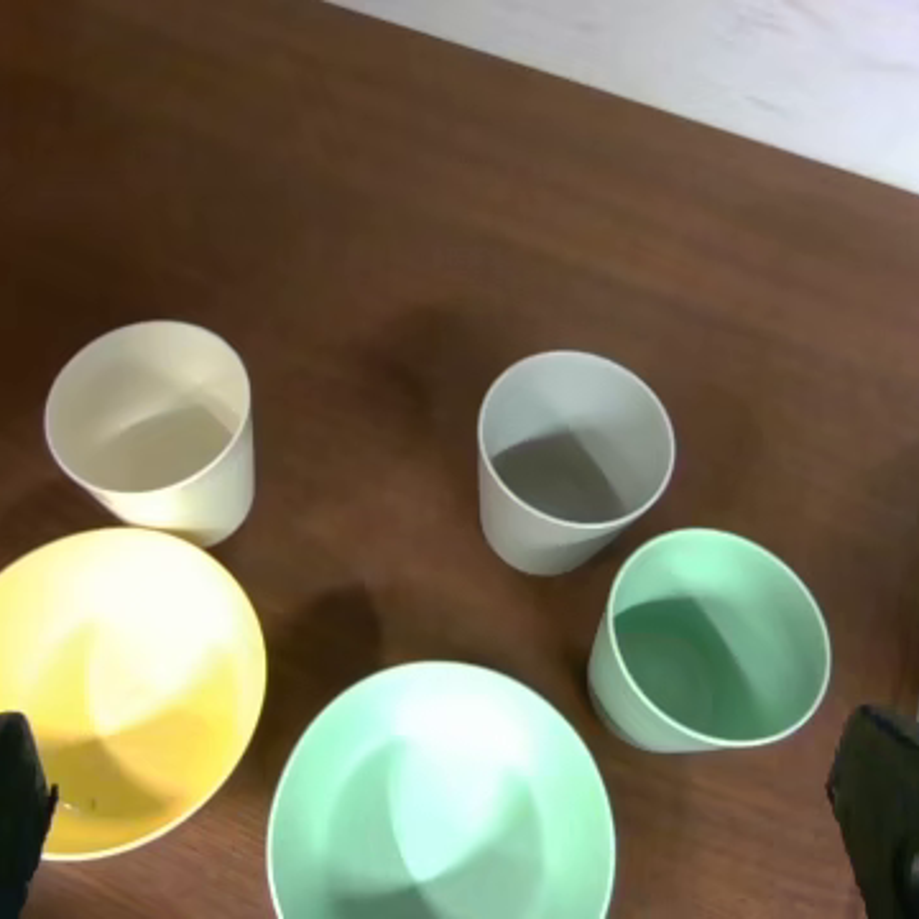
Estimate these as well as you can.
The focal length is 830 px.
How far does the hand have to reach forward to get level with the yellow bowl at column 103, row 642, in cm? Roughly is fine. Number only.
=> 21
lateral delta fingertips to the yellow bowl at column 103, row 642
Report lengths in cm. Roughly is fine. Number only. Positive means right.
=> -15
